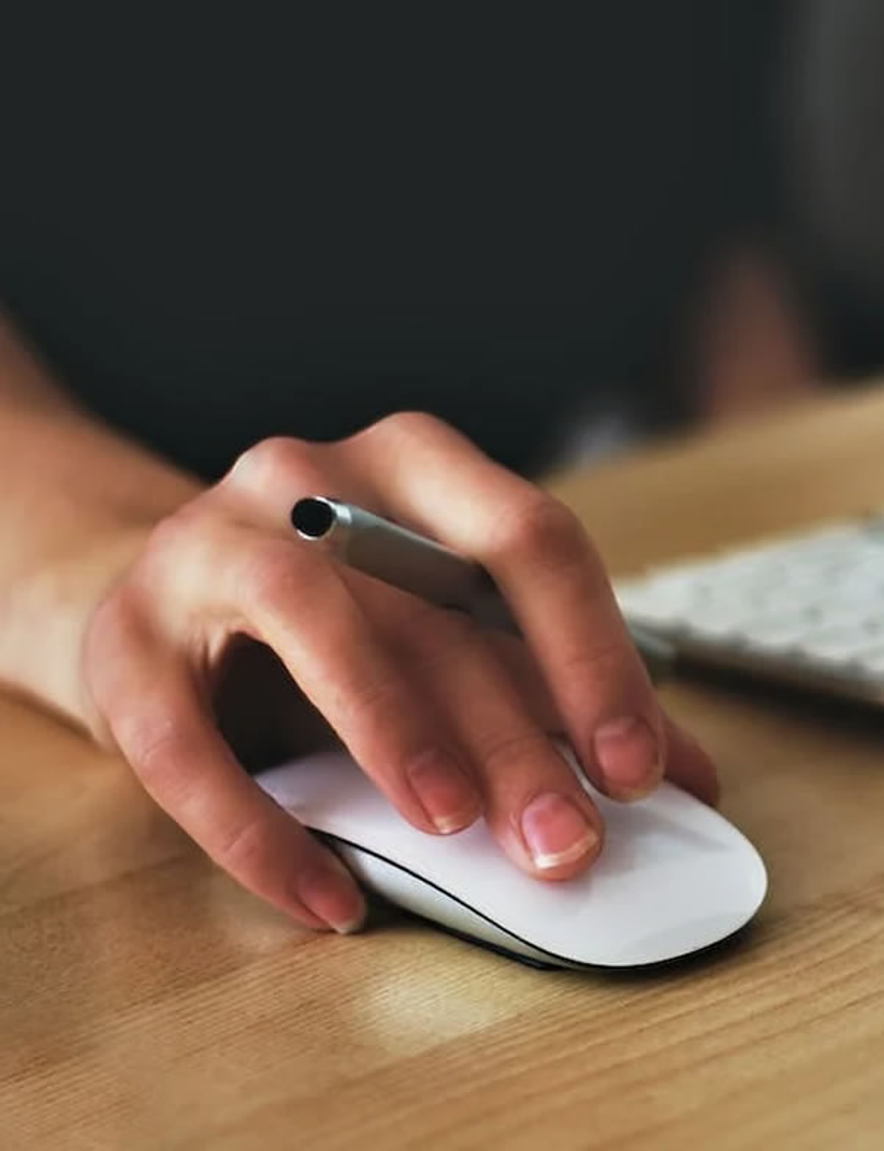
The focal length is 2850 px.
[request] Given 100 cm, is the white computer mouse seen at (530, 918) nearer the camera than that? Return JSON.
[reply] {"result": true}
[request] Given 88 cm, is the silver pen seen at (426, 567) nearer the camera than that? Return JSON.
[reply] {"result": true}
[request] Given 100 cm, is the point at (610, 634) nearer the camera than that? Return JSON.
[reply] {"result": true}
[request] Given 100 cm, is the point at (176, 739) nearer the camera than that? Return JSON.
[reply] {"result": true}
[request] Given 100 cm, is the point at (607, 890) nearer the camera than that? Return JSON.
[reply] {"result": true}
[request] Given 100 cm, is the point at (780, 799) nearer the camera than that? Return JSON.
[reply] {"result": true}
